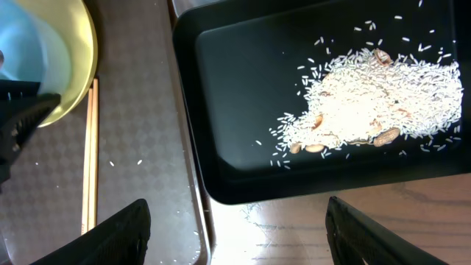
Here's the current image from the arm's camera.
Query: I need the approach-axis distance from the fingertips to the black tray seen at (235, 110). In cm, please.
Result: ~17.2cm
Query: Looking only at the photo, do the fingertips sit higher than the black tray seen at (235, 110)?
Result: no
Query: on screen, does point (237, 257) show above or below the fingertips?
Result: below
